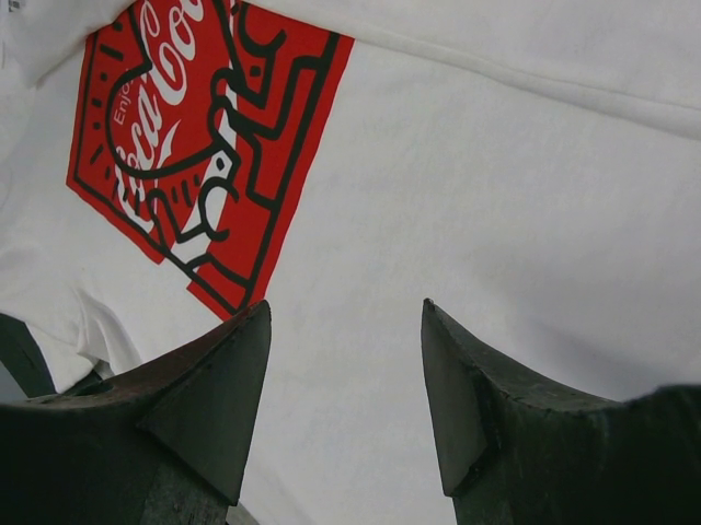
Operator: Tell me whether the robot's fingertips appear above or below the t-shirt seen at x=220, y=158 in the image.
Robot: In the image, the robot's fingertips are below the t-shirt seen at x=220, y=158.
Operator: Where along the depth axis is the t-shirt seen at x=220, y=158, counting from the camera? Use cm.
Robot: The depth is 28.0 centimeters.
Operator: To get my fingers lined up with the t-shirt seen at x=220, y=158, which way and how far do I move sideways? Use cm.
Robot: 8.6 centimeters left or so.
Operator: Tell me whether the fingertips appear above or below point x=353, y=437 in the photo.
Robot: In the photo, the fingertips are above point x=353, y=437.
